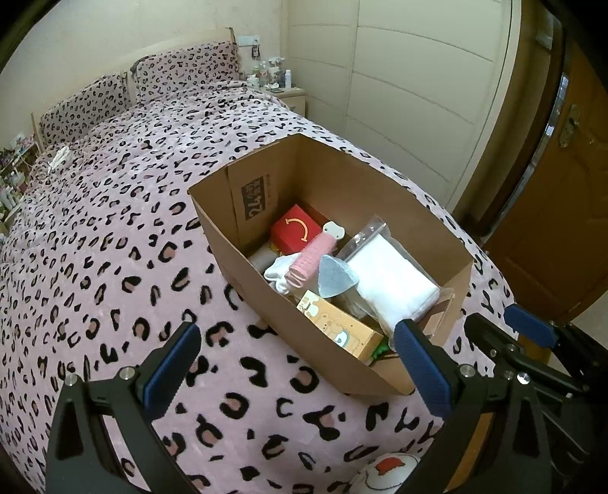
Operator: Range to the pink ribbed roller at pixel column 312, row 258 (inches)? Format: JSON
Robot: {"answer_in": 9.0}
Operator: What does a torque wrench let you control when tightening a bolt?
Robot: It lets you control how much twisting force is applied to the bolt.
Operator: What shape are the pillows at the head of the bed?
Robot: Roughly rectangular
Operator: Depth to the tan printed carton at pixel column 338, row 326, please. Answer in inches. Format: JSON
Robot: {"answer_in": 7.6}
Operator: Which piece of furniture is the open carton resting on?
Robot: The bed
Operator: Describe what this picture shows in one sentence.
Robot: An open cardboard box holding assorted small items sits on a bed with a leopard-print cover, with dark gripper jaws in the foreground and a wardrobe and door behind.
